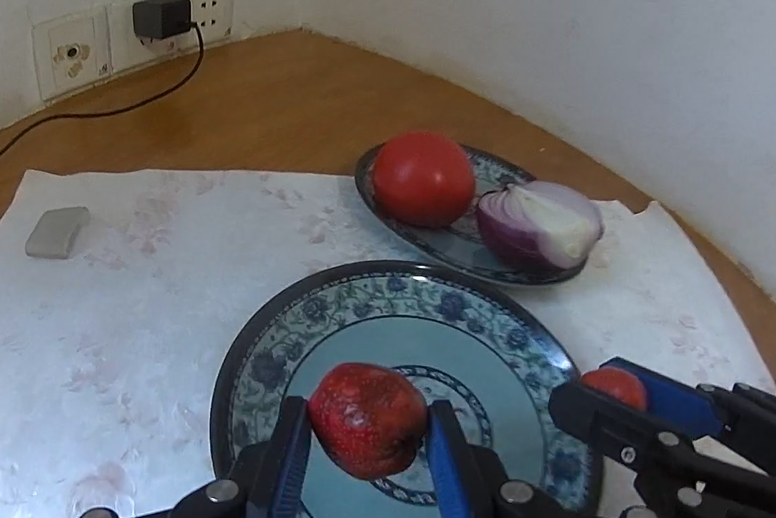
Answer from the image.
Rotate this image 180 degrees: would the black charger then appear lower than the red strawberry at (369, 417)?
A) no
B) yes
Answer: B
A person stands in front of the camera, facing it. Which of their hands, left or right, is nearer to the black charger?
A) right
B) left
Answer: A
Suppose a toss meant for the black charger hit the red strawberry at (369, 417) instead. Did it go wide to the right or left of the target, as seen by the camera?
A) right
B) left
Answer: A
In image coordinates where x increases rightward, what sign, positive or negative, does the horizontal displacement from the red strawberry at (369, 417) to the small grey block at (56, 232) have?
A) positive
B) negative
Answer: B
If objects were handed over in order from the top of the image to the bottom, which of the red strawberry at (369, 417) or the small grey block at (56, 232) would be handed over first?
A) the red strawberry
B) the small grey block
Answer: B
Does the black charger miss out on being the more distant of it and the small grey block at (56, 232) from the lens?
A) no
B) yes
Answer: A
